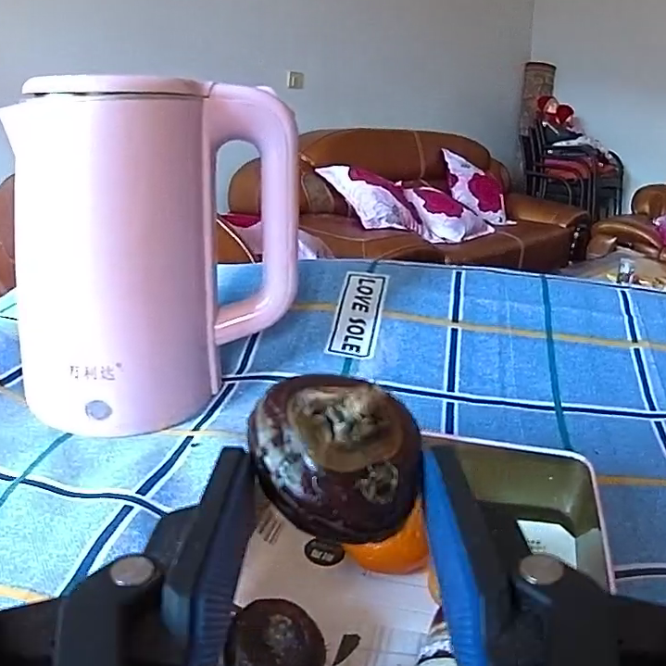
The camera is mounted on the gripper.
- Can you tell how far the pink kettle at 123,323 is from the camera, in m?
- 0.315 meters
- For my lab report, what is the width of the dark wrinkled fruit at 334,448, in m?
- 0.035 meters
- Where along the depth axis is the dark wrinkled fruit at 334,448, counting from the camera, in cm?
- 11.2 centimeters
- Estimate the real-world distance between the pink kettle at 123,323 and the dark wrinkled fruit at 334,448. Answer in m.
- 0.239 meters
